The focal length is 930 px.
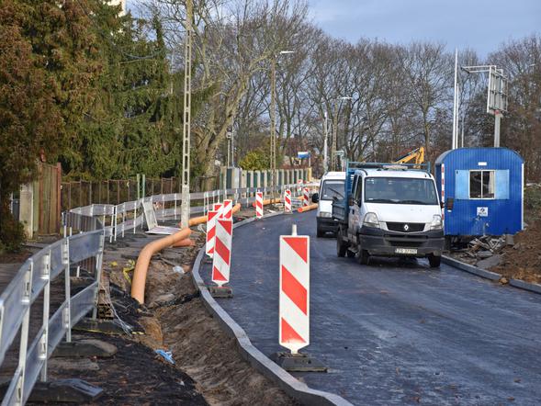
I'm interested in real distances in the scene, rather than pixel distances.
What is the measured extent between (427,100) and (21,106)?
61.5m

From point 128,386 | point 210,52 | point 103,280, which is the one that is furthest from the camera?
point 210,52

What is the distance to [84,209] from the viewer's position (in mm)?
23245

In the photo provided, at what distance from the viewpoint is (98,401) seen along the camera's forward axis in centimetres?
732

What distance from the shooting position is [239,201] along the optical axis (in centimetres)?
5636

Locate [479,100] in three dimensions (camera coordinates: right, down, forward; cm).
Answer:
(1771, -870, 7902)

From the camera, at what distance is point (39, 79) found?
21144 mm

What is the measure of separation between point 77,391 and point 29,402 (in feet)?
1.18

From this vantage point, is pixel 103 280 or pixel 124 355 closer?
pixel 124 355

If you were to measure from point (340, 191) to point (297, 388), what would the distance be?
2698cm

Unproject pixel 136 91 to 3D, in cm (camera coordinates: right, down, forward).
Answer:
(-666, -554, 4599)

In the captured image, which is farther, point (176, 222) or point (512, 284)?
point (176, 222)

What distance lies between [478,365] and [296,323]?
1.94 meters

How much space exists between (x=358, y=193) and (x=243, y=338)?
41.4ft

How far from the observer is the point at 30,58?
22.4 meters

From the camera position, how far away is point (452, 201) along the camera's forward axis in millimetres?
23350

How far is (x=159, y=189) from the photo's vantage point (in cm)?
4781

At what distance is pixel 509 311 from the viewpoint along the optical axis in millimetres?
14324

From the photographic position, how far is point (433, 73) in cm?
7854

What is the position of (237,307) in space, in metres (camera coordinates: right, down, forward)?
(-0.51, 1.61, 14.33)

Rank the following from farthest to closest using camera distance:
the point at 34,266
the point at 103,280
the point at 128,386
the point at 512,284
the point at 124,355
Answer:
the point at 512,284 > the point at 103,280 > the point at 124,355 > the point at 128,386 > the point at 34,266

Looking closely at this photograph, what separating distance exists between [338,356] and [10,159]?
40.3ft

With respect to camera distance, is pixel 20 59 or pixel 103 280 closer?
pixel 103 280
